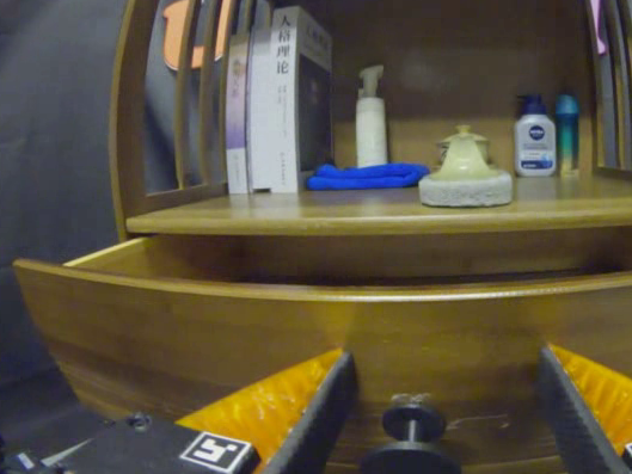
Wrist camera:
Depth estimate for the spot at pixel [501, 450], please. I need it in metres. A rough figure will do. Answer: Depth: 0.14 metres.
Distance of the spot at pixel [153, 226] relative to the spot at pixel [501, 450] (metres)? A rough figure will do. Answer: 0.31 metres or so.
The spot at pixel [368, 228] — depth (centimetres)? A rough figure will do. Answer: 25 centimetres from the camera.
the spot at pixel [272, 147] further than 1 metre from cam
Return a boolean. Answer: false
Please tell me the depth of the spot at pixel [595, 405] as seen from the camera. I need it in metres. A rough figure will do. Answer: Looks like 0.08 metres.
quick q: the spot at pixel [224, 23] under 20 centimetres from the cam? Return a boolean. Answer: false
